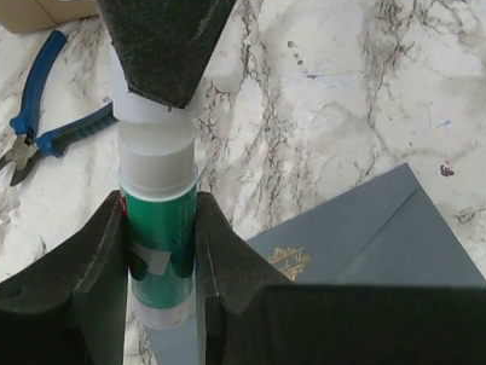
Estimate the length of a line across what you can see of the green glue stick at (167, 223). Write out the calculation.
True size ≈ 1.7 cm
Endpoints: (127, 225), (193, 223)
Apparent size = √((193 - 127)² + (225 - 223)²) = 66 px
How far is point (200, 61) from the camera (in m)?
0.090
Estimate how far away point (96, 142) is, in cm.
41.3
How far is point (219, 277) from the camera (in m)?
0.083
